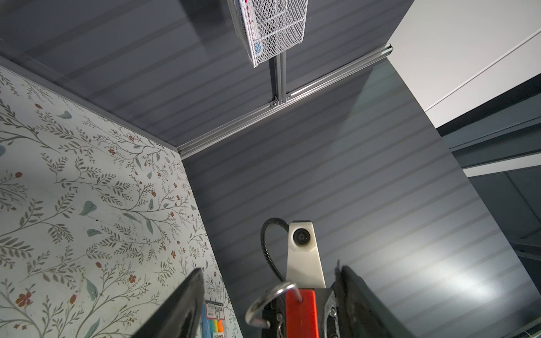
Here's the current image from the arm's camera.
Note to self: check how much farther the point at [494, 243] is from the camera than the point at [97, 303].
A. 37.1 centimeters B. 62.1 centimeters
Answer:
A. 37.1 centimeters
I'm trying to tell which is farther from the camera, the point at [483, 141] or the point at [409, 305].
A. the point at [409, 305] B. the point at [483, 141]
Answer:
B. the point at [483, 141]
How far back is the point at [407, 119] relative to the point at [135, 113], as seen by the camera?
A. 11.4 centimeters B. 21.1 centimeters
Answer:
B. 21.1 centimeters
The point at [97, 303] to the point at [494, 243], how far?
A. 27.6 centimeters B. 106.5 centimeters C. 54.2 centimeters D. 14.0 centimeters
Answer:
B. 106.5 centimeters
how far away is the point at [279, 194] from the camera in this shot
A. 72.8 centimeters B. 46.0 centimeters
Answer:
A. 72.8 centimeters
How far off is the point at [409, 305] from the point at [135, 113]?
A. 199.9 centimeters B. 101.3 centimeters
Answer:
B. 101.3 centimeters
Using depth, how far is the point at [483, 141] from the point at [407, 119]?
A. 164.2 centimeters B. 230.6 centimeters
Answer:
B. 230.6 centimeters
